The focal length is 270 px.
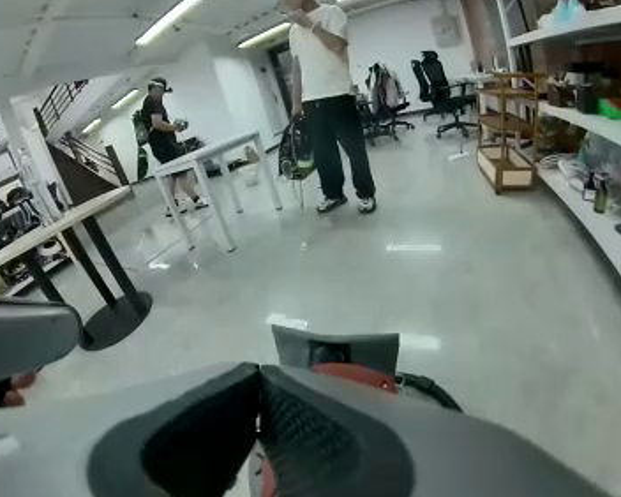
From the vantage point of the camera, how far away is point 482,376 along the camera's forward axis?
30.15 inches

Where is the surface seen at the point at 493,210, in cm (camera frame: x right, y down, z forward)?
(117.3, -22.5, 157.5)

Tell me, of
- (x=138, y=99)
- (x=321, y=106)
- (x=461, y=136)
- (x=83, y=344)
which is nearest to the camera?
(x=83, y=344)

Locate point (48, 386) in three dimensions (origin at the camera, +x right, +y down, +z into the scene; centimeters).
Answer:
(-140.6, 81.8, 95.0)

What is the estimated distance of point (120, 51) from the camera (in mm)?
3014

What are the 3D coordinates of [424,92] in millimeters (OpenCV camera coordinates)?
(2310, -2967, 4632)

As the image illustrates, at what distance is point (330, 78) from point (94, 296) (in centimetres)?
249.4

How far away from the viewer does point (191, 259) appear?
1.961 meters

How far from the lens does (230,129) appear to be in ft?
15.665

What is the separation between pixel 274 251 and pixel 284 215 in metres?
0.585

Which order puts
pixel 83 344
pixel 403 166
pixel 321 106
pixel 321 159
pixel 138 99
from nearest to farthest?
pixel 83 344, pixel 321 106, pixel 321 159, pixel 403 166, pixel 138 99

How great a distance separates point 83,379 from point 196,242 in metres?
1.475

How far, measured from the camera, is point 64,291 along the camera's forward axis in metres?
1.970

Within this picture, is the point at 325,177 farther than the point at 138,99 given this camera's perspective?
No

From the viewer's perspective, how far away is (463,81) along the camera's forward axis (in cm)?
316.4

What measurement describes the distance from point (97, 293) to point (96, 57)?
3899 mm

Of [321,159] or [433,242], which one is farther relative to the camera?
[321,159]

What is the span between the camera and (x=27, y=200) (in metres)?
2.064

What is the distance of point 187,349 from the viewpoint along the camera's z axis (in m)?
1.129

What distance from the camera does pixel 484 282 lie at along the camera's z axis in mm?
1109

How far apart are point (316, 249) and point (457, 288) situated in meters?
0.844

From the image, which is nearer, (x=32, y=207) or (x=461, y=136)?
(x=32, y=207)

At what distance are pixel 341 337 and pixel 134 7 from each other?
4231mm
